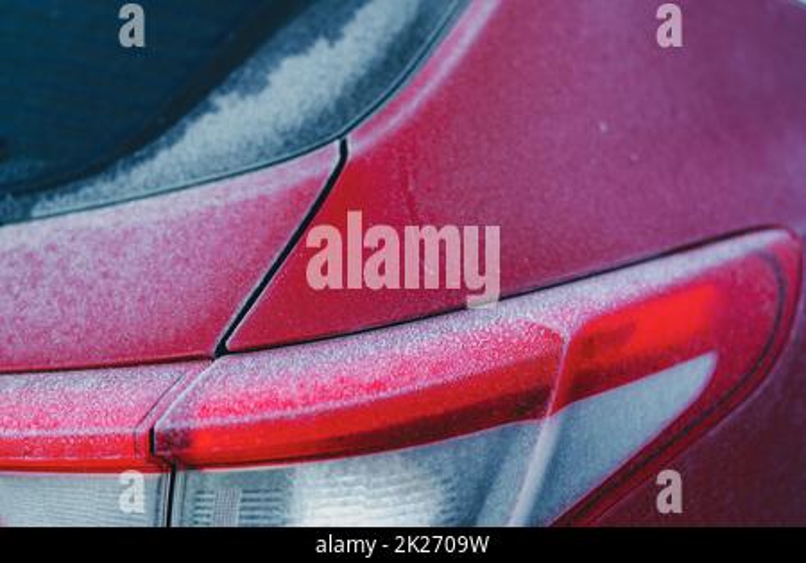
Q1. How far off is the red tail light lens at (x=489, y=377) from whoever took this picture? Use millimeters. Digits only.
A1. 623

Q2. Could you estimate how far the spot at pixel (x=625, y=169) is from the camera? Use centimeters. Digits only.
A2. 67.4

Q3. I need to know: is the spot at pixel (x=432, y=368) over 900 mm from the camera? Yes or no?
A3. no

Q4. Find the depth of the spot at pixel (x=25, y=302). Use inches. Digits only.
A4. 26.5

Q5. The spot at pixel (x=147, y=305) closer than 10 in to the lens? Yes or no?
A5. no

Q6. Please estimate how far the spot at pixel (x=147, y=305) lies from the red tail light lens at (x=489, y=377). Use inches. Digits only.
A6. 8.6

